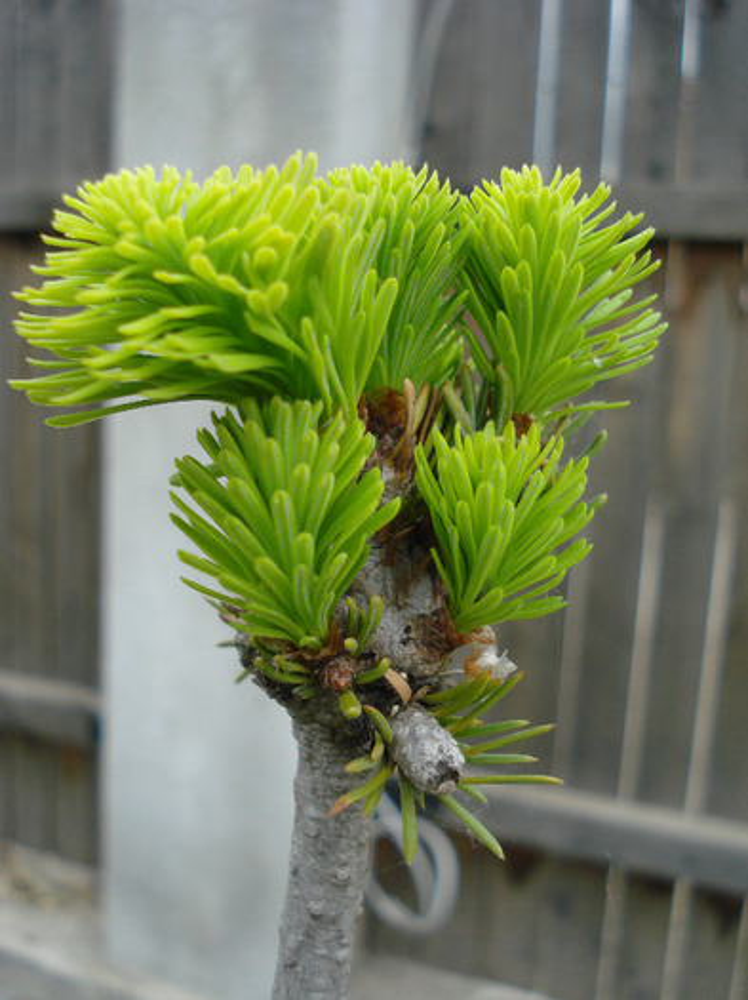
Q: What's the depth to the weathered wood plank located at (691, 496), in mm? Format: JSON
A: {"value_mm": 1675}
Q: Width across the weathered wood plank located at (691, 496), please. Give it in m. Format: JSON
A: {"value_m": 0.100}
